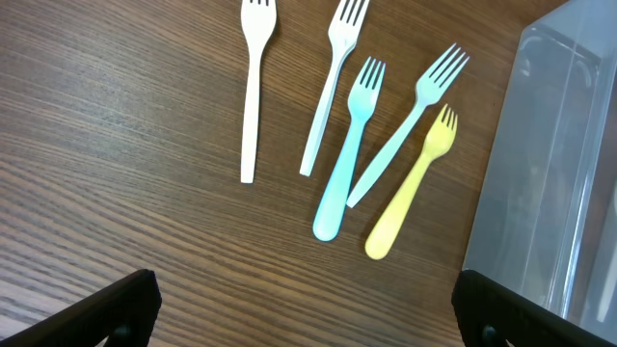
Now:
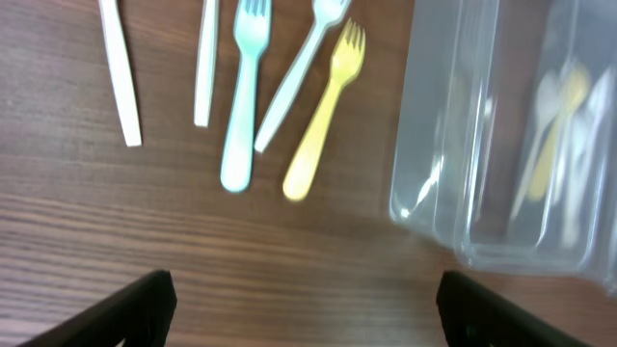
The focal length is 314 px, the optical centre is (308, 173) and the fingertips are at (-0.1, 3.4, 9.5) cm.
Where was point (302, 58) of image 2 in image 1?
[401, 131]
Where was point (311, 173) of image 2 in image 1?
[394, 236]
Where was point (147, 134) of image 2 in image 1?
[259, 174]
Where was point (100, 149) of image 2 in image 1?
[218, 181]
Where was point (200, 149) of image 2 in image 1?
[299, 195]
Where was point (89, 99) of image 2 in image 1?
[219, 137]
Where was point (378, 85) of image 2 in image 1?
[463, 162]
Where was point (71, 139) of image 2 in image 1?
[197, 168]
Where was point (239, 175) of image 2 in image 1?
[329, 228]
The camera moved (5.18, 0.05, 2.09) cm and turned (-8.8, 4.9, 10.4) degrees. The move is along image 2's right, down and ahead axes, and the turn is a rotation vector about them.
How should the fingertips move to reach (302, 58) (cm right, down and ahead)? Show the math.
Match in image 1: (401, 131)
Lens distortion: small
With the camera's turn undone = (401, 131) rotated by (8.8, -4.9, -10.4) degrees = (362, 68)
Parallax in x = 362 - 302 = 60 px
Pixels from centre = 362 - 308 = 54 px
Depth = (focal length * move right - pixels from centre * move ahead) / parallax = (314 * 5.18 - 54 * 2.09) / 60 = (1626.52 - 112.86) / 60 = 1513.66 / 60 = 25.2 cm
Right of the camera = (x - centre x) * depth / focal length = (302 - 308) * 25.2 / 314 = -0.5 cm
Down from the camera = (y - centre y) * depth / focal length = (58 - 173) * 25.2 / 314 = -9.2 cm
Offset = (right, down, depth) - fingertips = (-0.5, -9.2, 25.2) - (-0.1, 3.4, 9.5) = (-0.4, -12.6, 15.7) cm
Is that point where the fingertips would close? no
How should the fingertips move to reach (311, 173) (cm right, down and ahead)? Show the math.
Match in image 1: (394, 236)
Lens distortion: small
With the camera's turn undone = (394, 236) rotated by (8.8, -4.9, -10.4) degrees = (370, 173)
Parallax in x = 370 - 311 = 59 px
Pixels from centre = 370 - 308 = 62 px
Depth = (focal length * move right - pixels from centre * move ahead) / parallax = (314 * 5.18 - 62 * 2.09) / 59 = (1626.52 - 129.58) / 59 = 1496.94 / 59 = 25.4 cm
Right of the camera = (x - centre x) * depth / focal length = (311 - 308) * 25.4 / 314 = 0.2 cm
Down from the camera = (y - centre y) * depth / focal length = (173 - 173) * 25.4 / 314 = 0.0 cm
Offset = (right, down, depth) - fingertips = (0.2, 0.0, 25.4) - (-0.1, 3.4, 9.5) = (0.3, -3.4, 15.9) cm
Is that point where the fingertips would close? no
